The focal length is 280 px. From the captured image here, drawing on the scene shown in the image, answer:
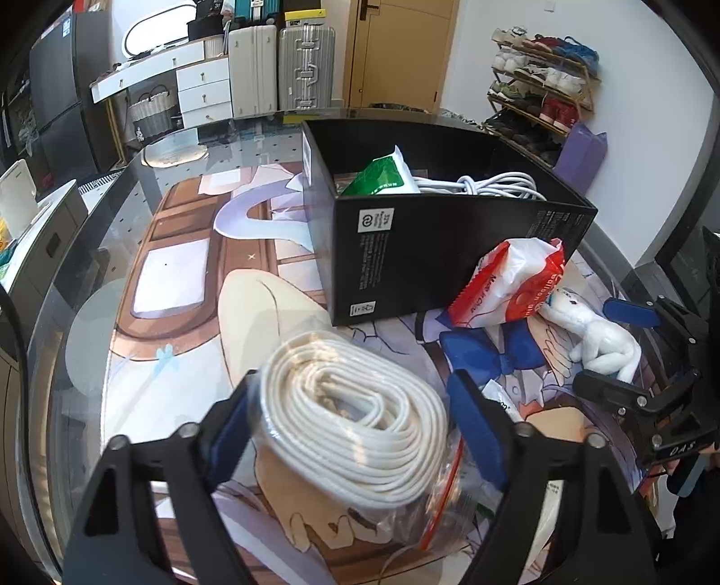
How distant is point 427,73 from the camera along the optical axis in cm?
179.7

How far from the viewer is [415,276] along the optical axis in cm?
12.9

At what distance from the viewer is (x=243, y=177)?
9.55 inches

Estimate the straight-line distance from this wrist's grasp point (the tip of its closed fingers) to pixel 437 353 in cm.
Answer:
4.5

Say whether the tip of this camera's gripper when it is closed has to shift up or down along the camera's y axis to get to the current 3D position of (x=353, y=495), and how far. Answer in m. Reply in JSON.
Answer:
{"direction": "down", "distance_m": 0.039}

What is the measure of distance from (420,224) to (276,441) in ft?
0.338

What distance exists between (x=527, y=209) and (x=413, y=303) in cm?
7.8

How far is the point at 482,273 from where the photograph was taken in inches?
4.65

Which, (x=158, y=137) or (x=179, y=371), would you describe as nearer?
(x=179, y=371)

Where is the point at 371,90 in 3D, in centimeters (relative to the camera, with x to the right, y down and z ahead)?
(10.5, -178.1, 186.3)

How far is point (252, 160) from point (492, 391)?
0.337 metres

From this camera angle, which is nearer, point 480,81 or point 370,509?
point 370,509

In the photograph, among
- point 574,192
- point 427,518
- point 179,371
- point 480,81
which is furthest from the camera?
point 480,81

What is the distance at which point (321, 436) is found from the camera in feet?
0.322

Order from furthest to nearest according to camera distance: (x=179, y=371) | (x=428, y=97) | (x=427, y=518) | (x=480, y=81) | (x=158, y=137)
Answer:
(x=428, y=97) > (x=480, y=81) > (x=158, y=137) > (x=179, y=371) > (x=427, y=518)

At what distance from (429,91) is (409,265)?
2.715 metres

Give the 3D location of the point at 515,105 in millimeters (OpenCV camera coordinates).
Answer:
(931, -1155, 1141)

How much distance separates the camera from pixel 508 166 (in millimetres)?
193

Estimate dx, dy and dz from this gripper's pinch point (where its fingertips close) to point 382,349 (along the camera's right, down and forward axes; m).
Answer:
(0.012, -0.009, 0.011)

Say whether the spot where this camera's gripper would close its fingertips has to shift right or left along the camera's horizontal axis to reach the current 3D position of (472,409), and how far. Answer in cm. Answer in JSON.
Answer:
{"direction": "right", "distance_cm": 4.1}

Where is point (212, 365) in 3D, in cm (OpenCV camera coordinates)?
(-7.5, 3.4, 12.5)

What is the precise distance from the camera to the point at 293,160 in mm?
291

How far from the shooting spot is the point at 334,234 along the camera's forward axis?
0.098m

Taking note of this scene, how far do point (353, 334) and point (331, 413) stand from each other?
0.166ft

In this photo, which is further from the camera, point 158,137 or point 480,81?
point 480,81

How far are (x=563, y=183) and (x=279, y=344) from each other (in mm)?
219

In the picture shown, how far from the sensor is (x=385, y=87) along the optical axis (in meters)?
1.861
